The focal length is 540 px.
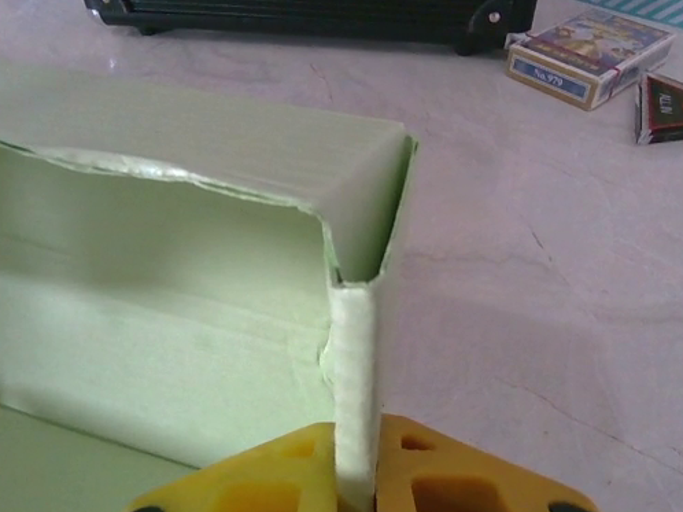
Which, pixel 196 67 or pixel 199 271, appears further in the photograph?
pixel 196 67

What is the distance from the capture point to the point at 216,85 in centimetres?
32.9

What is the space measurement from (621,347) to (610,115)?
6.24 inches

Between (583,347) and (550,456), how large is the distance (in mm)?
45

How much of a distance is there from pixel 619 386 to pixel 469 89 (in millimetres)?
198

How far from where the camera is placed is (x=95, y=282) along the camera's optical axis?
133 millimetres

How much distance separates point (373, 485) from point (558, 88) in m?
0.290

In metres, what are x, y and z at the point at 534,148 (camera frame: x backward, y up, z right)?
(-0.273, 0.055, 0.099)

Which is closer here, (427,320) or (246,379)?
(246,379)

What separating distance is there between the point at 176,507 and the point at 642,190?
0.252 metres

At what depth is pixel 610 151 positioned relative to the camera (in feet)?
0.888

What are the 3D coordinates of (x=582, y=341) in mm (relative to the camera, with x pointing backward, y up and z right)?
(-192, -30, 86)

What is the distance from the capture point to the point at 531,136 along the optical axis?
28.1cm

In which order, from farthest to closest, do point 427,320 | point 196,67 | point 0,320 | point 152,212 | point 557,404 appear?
point 196,67 → point 427,320 → point 557,404 → point 0,320 → point 152,212

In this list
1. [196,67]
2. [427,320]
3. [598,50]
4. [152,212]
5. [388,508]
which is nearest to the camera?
[388,508]

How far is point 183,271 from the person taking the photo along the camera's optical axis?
12.4 centimetres

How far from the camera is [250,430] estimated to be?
0.142 metres

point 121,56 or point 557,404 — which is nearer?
point 557,404

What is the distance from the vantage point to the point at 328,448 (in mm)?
79

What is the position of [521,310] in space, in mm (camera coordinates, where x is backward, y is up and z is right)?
(-202, -21, 68)

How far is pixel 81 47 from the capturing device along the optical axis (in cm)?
37.1

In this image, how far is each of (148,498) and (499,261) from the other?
0.589ft

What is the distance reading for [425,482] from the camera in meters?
0.071
